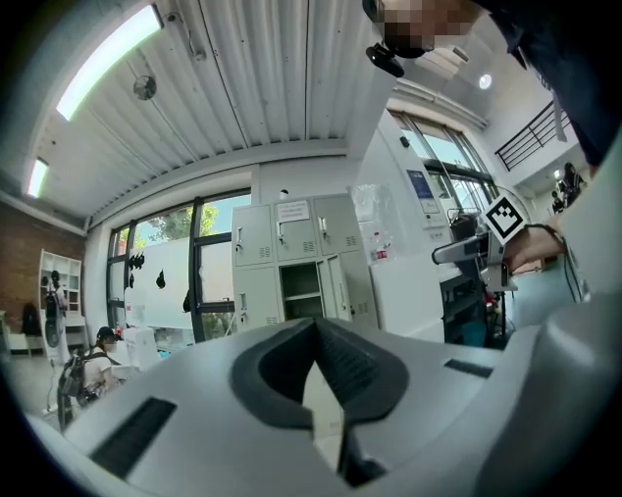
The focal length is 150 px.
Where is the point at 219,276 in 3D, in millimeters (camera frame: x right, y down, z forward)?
(-1134, 354, 1654)

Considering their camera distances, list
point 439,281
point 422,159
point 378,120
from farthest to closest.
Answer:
point 422,159
point 378,120
point 439,281

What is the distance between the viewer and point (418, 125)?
95.24 inches

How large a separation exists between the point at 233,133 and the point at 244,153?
27.7 cm

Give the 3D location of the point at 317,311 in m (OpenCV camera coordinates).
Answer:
(0.055, 0.552, 1.241)

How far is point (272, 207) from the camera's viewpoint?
102.6 cm

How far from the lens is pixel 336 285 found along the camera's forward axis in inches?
30.20

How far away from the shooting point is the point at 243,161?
1.555 metres

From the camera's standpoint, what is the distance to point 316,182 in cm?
160.1

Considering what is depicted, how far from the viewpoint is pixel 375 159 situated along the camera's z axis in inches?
67.86

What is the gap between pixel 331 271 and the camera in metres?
0.811

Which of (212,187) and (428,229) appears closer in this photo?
(428,229)

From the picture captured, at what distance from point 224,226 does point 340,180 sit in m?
1.605

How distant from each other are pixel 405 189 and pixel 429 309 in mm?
1468

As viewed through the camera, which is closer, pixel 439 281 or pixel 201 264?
pixel 439 281

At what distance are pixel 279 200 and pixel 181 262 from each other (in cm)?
177.2

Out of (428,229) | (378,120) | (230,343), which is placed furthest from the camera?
(428,229)

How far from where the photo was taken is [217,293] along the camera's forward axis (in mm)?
1615

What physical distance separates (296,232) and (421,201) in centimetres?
168.8

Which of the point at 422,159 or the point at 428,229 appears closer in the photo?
the point at 428,229

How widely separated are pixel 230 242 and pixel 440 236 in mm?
2655

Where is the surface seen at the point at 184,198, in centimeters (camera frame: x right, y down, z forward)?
(-188.3, -74.2, 176.3)

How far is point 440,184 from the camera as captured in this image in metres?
2.116
